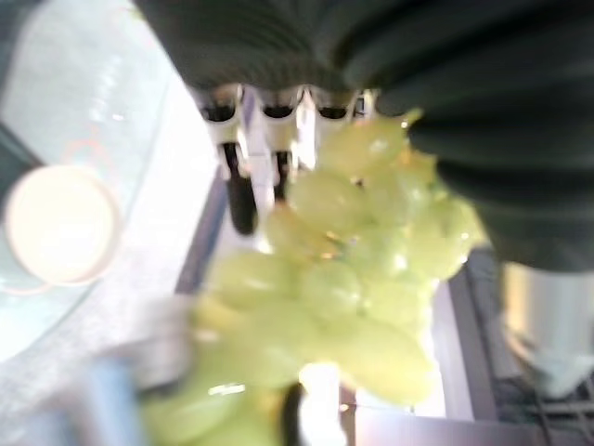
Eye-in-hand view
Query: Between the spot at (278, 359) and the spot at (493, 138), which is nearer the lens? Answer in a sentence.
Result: The spot at (493, 138) is the nearer one.
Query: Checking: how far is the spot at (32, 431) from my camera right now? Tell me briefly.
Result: 69 mm from the camera.
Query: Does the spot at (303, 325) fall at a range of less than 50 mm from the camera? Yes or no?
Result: No
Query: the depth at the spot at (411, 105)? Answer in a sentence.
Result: I'd estimate 64 mm.
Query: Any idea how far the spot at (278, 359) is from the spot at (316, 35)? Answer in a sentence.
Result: That's roughly 78 mm.
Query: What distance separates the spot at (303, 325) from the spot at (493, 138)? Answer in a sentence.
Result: The distance is about 61 mm.
